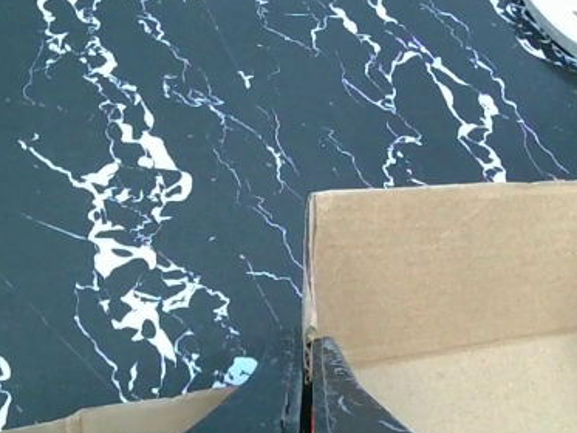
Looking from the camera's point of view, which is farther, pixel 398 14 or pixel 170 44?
pixel 398 14

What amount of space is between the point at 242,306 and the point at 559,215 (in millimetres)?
147

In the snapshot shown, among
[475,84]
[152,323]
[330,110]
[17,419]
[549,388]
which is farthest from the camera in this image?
[475,84]

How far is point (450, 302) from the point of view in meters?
0.188

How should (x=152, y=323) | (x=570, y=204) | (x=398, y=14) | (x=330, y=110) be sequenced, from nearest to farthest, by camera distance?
(x=570, y=204)
(x=152, y=323)
(x=330, y=110)
(x=398, y=14)

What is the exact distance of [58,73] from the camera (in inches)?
14.02

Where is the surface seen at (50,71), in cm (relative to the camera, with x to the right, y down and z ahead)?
(-13.4, -8.1, 35.5)

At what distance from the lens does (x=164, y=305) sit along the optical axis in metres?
0.270

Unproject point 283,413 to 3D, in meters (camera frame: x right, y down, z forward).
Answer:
(-0.001, 0.029, 0.088)

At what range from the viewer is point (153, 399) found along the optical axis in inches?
9.48

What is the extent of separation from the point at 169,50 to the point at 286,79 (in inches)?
2.91

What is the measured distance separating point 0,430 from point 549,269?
20.8 cm

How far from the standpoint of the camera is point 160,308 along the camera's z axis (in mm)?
269

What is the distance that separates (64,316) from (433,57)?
0.299 meters

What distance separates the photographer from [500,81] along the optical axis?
1.379ft

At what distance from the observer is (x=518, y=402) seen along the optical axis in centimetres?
20.4

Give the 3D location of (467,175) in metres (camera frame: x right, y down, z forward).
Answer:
(0.106, -0.024, 0.354)

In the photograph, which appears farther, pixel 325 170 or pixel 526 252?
pixel 325 170

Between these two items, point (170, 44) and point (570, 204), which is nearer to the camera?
point (570, 204)

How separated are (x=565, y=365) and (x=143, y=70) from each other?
281 millimetres

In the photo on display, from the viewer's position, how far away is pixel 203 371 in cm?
25.2

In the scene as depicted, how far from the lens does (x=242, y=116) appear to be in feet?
1.169

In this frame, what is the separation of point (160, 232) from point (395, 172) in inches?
5.39
